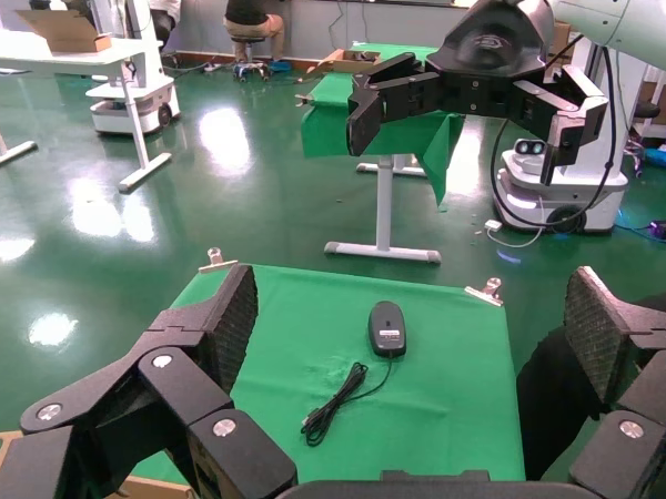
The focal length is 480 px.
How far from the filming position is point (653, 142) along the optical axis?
3273mm

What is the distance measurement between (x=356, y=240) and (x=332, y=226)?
0.183 m

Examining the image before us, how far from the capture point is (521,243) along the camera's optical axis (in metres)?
2.348

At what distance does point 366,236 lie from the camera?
8.144 feet

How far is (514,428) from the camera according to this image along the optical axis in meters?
0.685

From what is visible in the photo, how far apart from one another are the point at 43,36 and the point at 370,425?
107.98 inches

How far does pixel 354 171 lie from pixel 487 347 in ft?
8.035

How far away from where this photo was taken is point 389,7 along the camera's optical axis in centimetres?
495.3

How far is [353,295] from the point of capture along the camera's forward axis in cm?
95.2

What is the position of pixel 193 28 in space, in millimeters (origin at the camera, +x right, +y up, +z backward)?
(-1493, 2401, -5422)

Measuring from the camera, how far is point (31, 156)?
3336 millimetres

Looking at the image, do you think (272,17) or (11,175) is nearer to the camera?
(11,175)

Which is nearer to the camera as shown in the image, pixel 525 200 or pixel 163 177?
pixel 525 200

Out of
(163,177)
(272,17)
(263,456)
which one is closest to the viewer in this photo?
(263,456)

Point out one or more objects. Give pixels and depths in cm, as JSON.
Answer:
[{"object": "mouse", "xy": [387, 327], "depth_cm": 84.3}]

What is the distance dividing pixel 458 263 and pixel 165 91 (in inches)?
110.20

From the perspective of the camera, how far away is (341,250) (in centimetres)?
230.8

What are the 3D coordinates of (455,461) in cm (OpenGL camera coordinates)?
(16.8, -29.2, -64.3)
